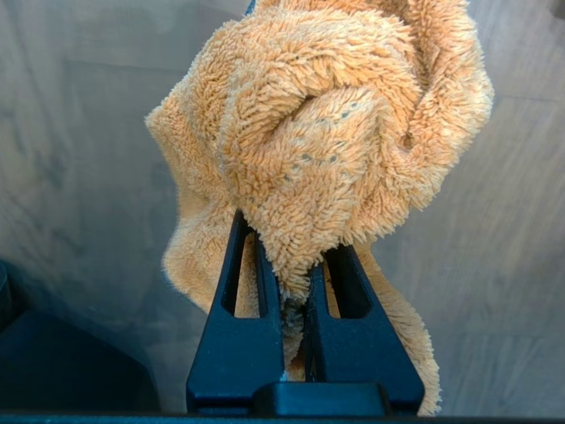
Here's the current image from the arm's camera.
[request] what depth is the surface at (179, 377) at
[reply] 0.548 m
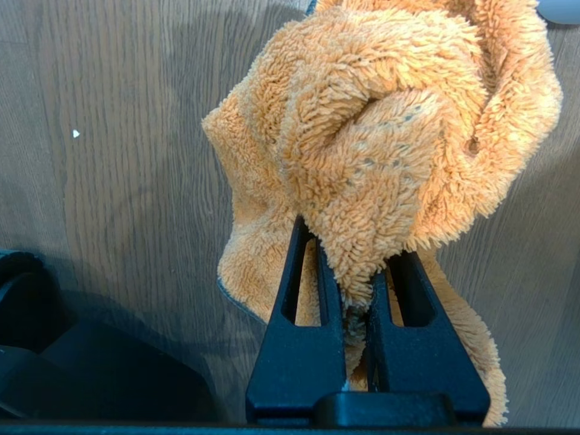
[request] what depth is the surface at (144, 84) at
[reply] 0.387 m
